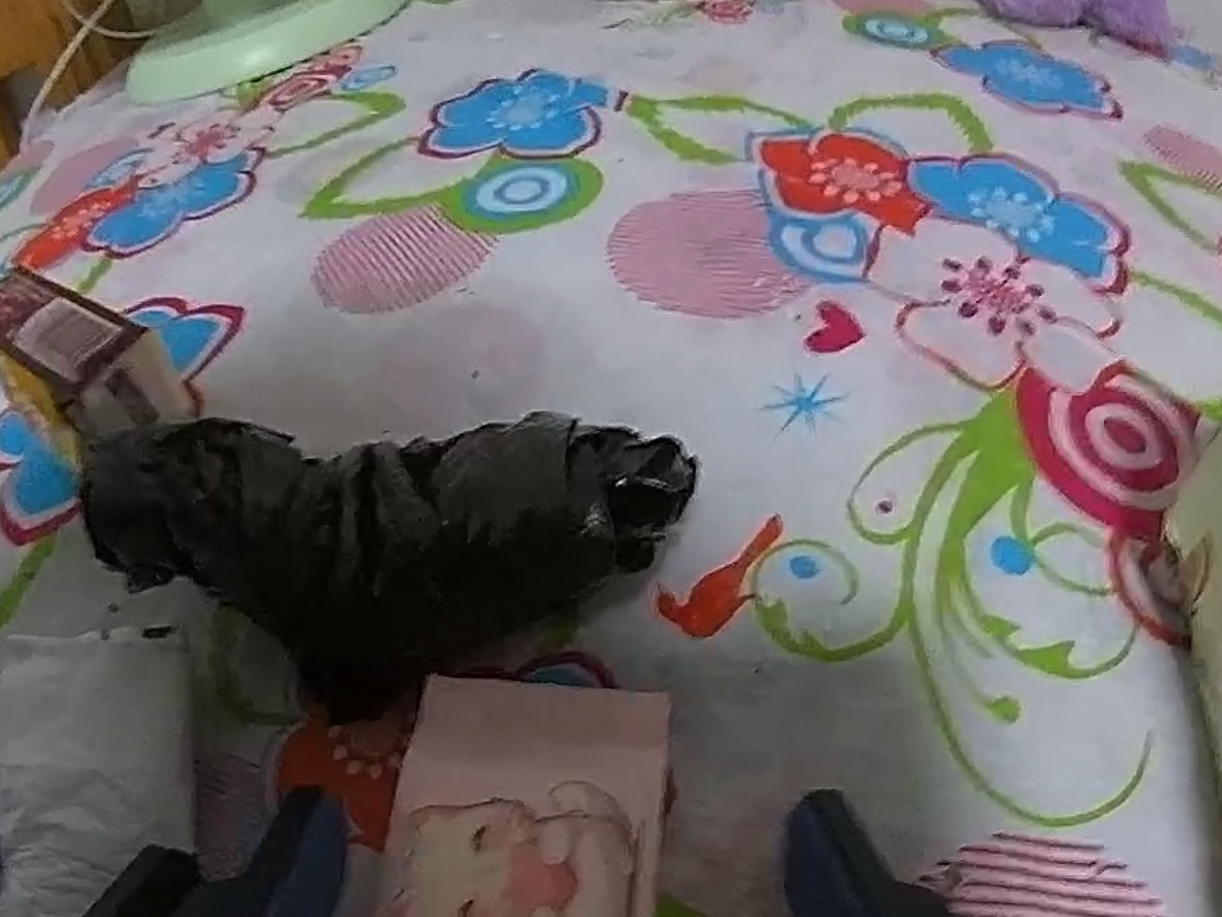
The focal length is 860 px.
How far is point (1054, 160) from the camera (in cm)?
23.1
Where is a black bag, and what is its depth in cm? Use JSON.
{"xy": [389, 560], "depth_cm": 12.9}
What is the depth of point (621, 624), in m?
0.149
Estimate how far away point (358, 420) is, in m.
0.188
